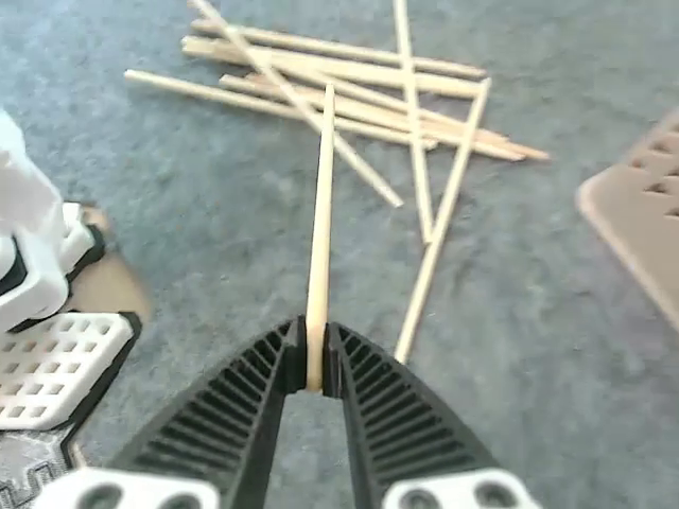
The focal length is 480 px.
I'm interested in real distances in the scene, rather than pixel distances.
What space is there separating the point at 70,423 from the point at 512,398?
209mm

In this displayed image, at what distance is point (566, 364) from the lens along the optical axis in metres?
0.25

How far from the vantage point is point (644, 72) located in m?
0.34

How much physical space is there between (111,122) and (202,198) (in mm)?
76

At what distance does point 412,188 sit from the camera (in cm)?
28.6

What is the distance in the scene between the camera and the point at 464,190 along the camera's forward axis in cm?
28.8

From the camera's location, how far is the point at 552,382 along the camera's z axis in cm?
24.8

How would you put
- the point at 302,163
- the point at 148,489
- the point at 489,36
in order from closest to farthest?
the point at 148,489 < the point at 302,163 < the point at 489,36

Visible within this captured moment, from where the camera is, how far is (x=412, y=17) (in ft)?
1.12

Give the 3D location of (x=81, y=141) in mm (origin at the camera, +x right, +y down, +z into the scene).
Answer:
(-156, -66, 280)

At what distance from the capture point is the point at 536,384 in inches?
9.73

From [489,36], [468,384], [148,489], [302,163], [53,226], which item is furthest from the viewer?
[489,36]

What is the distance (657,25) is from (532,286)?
0.25 metres

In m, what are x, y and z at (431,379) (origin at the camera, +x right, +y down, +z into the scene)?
(0.041, 0.063, 0.243)

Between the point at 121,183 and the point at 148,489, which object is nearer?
the point at 148,489

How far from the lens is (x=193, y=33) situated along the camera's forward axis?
319mm

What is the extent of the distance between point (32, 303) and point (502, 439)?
0.715 feet

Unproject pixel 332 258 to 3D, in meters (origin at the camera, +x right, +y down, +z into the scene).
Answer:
(-0.009, 0.002, 0.264)

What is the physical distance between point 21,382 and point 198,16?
0.820ft

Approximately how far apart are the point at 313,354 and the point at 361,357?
0.77 inches

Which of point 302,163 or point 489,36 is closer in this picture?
point 302,163

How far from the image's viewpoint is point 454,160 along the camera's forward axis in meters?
0.30
